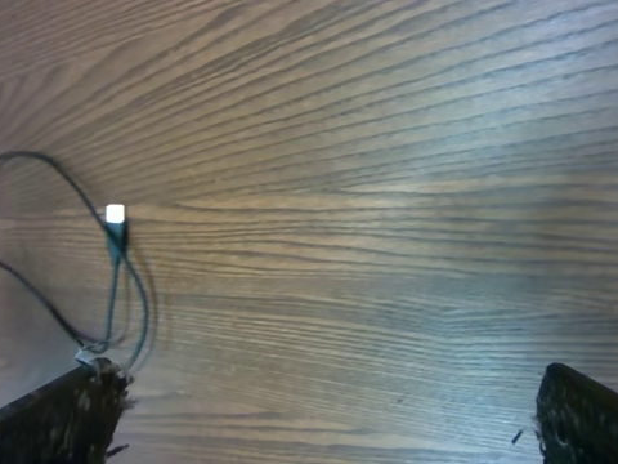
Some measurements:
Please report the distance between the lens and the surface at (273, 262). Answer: Depth: 11.4 inches.
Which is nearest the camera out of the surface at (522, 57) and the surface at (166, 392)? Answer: The surface at (522, 57) is nearer.
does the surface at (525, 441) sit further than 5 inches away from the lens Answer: yep
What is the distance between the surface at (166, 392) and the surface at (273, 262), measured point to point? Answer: Somewhere around 6.9 inches.
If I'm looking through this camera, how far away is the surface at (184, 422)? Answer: 14.5 inches.
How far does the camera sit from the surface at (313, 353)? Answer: Depth: 11.4 inches.
